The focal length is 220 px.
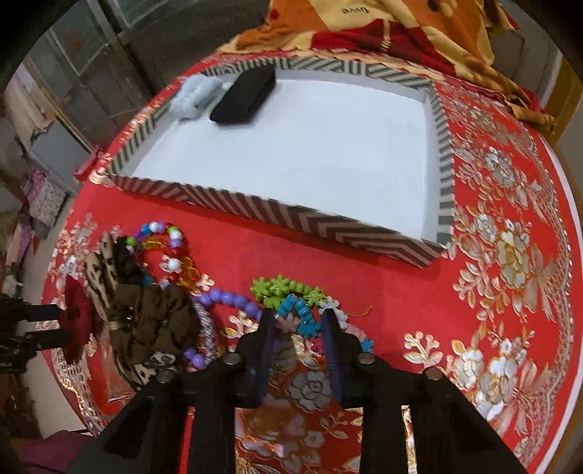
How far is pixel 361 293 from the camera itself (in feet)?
0.443

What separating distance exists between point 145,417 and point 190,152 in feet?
0.782

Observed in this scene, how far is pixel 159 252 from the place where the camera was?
167 millimetres

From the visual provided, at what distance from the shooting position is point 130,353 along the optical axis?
11.3 cm

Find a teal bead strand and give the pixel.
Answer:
[300, 313]

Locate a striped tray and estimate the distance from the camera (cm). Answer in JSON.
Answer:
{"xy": [254, 211], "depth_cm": 14.2}

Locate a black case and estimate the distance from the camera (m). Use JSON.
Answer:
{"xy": [244, 97], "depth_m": 0.188}

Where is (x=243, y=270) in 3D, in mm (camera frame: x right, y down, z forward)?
(-34, 8, 151)

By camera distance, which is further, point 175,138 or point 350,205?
point 175,138

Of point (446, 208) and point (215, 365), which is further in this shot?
point (446, 208)

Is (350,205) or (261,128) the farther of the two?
(261,128)

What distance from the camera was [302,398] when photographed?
0.117 meters

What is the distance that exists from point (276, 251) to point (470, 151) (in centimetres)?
23.0

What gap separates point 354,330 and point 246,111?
0.216 metres

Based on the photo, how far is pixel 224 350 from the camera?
0.132 metres

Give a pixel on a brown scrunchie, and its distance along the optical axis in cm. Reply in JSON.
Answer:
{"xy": [153, 321], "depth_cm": 11.5}

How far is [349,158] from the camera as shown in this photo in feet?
0.560

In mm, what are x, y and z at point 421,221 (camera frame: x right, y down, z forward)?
(92, -27, 143)

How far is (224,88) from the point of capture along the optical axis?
25.3cm

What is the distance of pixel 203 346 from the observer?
13.4 centimetres

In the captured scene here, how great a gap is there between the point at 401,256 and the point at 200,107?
28.6 cm
